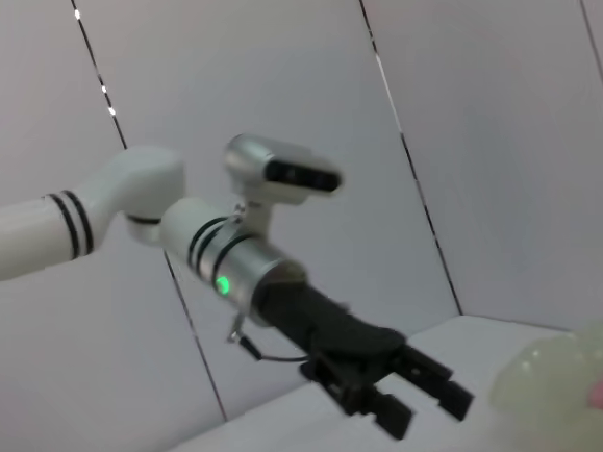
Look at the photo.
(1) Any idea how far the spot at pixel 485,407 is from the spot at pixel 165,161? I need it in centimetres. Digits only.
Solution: 40.4
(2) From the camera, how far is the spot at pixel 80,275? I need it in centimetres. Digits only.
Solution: 84.7
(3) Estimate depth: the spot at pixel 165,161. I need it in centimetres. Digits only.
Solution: 57.4
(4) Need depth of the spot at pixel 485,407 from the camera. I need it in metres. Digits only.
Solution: 0.647
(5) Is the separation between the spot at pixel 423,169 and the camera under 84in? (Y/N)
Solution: Y.
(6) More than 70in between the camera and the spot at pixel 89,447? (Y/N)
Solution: N.
